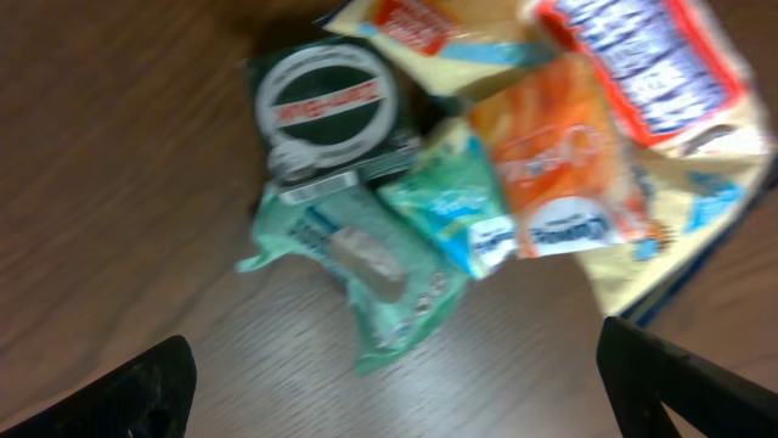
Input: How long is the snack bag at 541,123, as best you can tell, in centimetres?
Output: Probably 7.3 centimetres.
